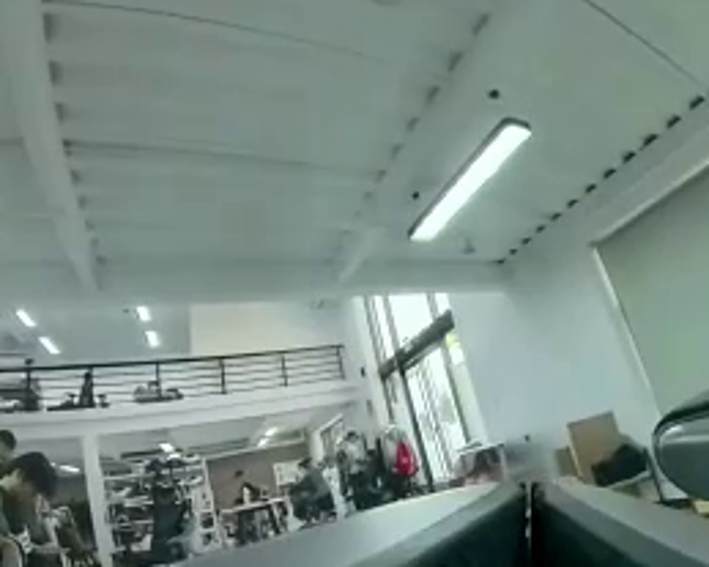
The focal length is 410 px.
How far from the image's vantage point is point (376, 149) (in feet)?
9.150

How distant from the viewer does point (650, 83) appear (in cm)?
224.9

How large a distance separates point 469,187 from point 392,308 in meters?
3.830

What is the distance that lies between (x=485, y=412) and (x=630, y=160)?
3.785 m

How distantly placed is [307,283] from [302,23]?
2501mm

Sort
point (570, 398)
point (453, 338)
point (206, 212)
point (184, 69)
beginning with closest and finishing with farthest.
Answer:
point (184, 69) → point (206, 212) → point (570, 398) → point (453, 338)

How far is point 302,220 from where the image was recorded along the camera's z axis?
3.475 m

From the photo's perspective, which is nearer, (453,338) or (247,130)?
(247,130)

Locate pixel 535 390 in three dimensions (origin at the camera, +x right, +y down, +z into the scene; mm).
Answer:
(2062, 1306, 4491)

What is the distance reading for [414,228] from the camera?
9.762 feet

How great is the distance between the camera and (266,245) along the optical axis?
371.6 centimetres

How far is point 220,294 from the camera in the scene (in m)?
3.821

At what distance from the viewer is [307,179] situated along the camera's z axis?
9.876 ft

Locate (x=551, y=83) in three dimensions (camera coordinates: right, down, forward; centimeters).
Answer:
(118.2, -133.4, 230.9)

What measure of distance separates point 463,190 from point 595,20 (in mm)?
1319

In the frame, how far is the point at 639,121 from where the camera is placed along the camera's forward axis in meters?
2.634

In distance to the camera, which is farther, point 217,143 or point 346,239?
point 346,239

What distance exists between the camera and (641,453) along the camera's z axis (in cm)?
309.0

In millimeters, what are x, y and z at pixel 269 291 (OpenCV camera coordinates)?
(-765, 73, 3958)

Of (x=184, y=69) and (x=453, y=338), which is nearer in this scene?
(x=184, y=69)

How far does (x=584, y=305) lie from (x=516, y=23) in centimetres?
304.3

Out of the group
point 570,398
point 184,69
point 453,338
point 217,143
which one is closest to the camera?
point 184,69

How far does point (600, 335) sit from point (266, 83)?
11.964 feet
